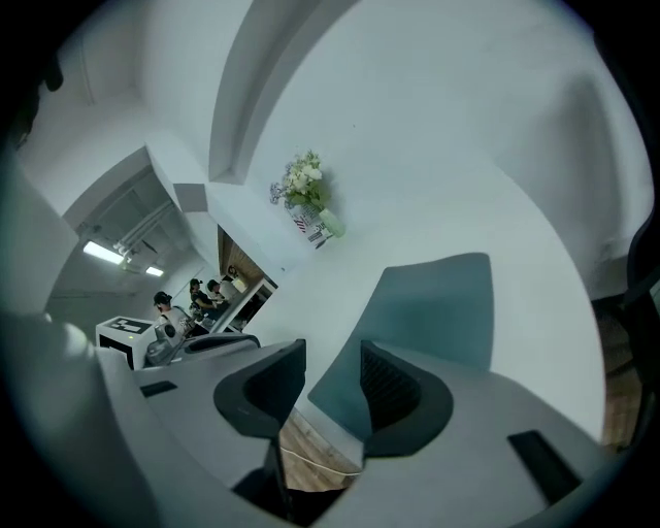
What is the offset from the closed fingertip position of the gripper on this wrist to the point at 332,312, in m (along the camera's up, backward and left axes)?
(-0.041, -0.184, -0.008)

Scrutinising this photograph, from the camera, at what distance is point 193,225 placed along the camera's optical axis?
2.15m

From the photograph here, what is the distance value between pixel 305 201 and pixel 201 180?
30.80 inches

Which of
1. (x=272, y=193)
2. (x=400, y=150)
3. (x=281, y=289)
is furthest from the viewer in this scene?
(x=281, y=289)

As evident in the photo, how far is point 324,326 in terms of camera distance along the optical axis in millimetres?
275

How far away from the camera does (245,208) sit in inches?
34.36

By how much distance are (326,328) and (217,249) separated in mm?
2683

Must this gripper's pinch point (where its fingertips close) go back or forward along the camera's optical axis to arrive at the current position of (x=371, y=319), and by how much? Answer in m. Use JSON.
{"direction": "forward", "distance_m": 0.102}

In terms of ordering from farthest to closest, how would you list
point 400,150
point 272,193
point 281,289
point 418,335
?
point 281,289
point 272,193
point 400,150
point 418,335

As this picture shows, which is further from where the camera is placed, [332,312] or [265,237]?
[265,237]

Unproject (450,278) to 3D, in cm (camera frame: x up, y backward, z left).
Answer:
(-1.7, -15.4, -13.6)

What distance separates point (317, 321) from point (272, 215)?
857mm

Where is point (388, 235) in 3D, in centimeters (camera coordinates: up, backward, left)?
(7.0, -36.9, -13.9)

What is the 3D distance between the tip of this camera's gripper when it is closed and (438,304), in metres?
0.12

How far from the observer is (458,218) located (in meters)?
0.23

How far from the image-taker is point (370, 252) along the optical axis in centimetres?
36.9

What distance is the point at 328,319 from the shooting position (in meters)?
0.28

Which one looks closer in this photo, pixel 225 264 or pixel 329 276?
pixel 329 276

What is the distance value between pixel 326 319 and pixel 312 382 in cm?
11.7

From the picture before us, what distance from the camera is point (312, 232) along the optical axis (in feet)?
2.50

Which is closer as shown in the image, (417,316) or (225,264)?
(417,316)

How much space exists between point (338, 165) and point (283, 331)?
56.3cm

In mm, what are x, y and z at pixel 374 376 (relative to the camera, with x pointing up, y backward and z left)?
(-66, -78, -25)

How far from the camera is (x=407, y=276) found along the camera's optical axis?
218mm

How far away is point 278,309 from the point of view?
0.48 m

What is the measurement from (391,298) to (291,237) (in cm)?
90.5

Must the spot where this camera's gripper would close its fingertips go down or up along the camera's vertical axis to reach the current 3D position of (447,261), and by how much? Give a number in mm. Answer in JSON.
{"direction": "up", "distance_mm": 57}
